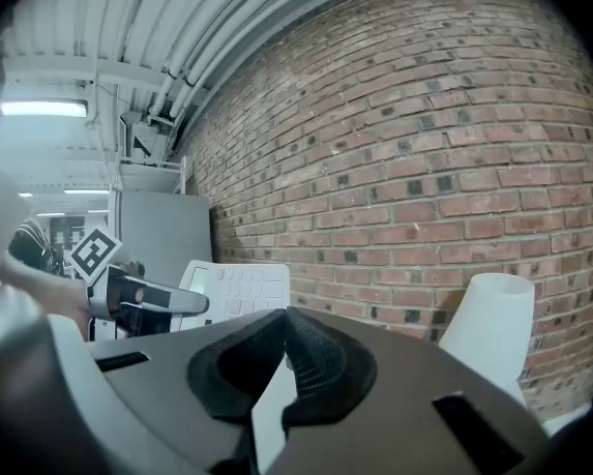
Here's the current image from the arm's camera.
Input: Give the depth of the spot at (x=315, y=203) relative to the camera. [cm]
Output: Roughly 53.2 centimetres
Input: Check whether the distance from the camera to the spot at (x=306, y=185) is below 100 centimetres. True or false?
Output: True
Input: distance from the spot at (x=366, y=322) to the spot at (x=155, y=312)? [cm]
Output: Roughly 53.3 centimetres
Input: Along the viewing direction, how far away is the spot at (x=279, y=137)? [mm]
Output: Roughly 599 millimetres
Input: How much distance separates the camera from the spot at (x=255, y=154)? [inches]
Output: Roughly 27.4 inches
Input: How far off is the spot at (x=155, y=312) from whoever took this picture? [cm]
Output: Roughly 13.5 centimetres
